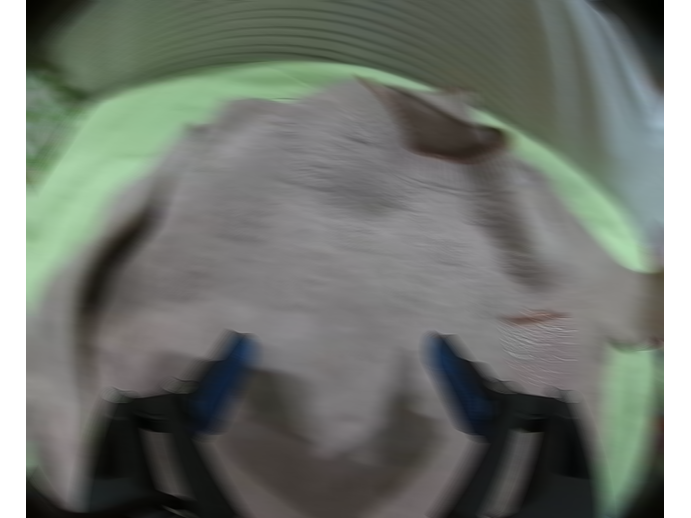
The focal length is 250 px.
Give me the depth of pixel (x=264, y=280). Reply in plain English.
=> 11.4cm from the camera.
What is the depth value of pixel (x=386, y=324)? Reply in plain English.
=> Maybe 12.4cm.
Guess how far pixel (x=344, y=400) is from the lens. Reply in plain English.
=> The camera is 10.6cm from pixel (x=344, y=400).
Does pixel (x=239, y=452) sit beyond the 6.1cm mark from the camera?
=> yes
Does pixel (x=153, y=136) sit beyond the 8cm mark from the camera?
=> yes
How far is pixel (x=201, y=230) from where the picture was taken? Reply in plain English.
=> Close to 10.9cm.
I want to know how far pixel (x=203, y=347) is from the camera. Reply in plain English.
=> About 9.8cm from the camera.
